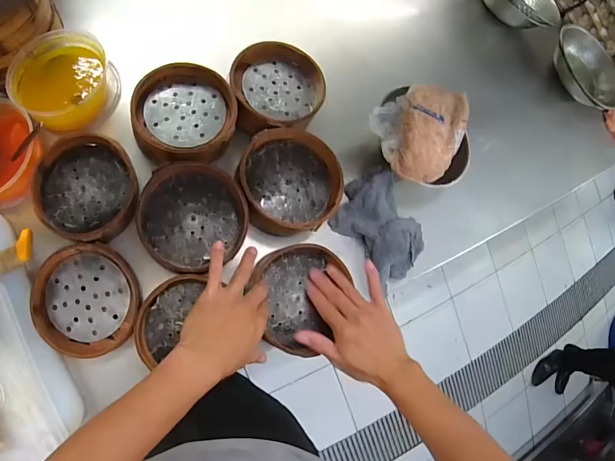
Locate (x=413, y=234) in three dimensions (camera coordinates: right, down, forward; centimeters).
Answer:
(16.4, 0.2, 62.9)

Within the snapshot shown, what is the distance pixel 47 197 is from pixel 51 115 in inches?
4.47

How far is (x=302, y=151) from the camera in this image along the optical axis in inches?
23.64

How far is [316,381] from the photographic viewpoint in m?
1.45

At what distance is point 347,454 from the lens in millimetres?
1324

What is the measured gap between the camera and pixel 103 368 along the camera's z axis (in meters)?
0.48

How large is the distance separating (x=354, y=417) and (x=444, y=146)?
1.14 m

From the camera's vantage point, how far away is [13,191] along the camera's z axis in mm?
482

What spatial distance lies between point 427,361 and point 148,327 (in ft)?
4.36

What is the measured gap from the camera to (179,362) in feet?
1.19

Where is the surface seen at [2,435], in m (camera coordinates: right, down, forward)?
(-0.408, 0.271, 0.397)

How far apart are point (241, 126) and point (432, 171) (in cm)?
29.2

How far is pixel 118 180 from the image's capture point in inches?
19.98

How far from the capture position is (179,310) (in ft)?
1.65

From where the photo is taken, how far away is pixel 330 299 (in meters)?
0.54

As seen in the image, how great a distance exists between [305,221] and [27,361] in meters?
0.42

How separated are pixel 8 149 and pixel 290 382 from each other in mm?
1212

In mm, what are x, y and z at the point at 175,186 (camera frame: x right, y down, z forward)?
(-173, -62, 531)
